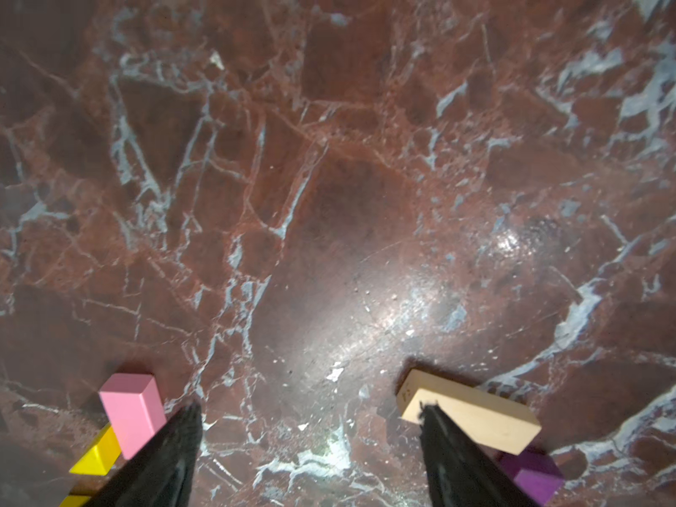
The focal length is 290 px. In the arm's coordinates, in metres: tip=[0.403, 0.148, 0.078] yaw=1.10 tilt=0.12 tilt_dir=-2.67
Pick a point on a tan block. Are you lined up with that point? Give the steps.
Tan block: at (496, 421)
Spot straight below the gripper: (325, 296)
Error right in the image ~ 0.102 m
Error up in the image ~ -0.064 m
Image right, in the arm's axes = (cos(yaw), sin(yaw)) = (cos(1.10), sin(1.10)) = (0.454, 0.891)
Image up, in the arm's axes = (-sin(yaw), cos(yaw)) = (-0.891, 0.454)
Move = error right * image right + error up * image up = 0.102 * (0.454, 0.891) + (-0.064) * (-0.891, 0.454) = (0.103, 0.062) m
Goal = tip + move = (0.403, 0.148) + (0.103, 0.062) = (0.506, 0.210) m
Distance to move = sqrt(0.103**2 + 0.062**2) = 0.120 m
Lined up (within 0.02 m)? 0.120 >= 0.02, so no
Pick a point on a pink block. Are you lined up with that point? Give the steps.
Pink block: at (129, 395)
Spot straight below the gripper: (325, 296)
Error right in the image ~ -0.123 m
Error up in the image ~ -0.066 m
Image right, in the arm's axes = (cos(yaw), sin(yaw)) = (cos(1.10), sin(1.10)) = (0.454, 0.891)
Image up, in the arm's axes = (-sin(yaw), cos(yaw)) = (-0.891, 0.454)
Move = error right * image right + error up * image up = -0.123 * (0.454, 0.891) + (-0.066) * (-0.891, 0.454) = (0.003, -0.140) m
Goal = tip + move = (0.403, 0.148) + (0.003, -0.140) = (0.406, 0.008) m
Distance to move = sqrt(0.003**2 + (-0.140)**2) = 0.140 m
Lined up (within 0.02 m)? 0.140 >= 0.02, so no
